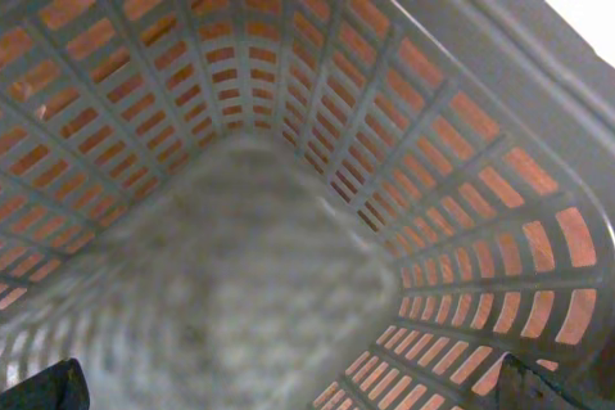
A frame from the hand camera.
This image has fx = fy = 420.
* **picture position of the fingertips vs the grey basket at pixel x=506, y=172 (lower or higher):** lower
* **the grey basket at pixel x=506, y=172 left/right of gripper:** right
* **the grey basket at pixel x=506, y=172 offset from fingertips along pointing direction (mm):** 116
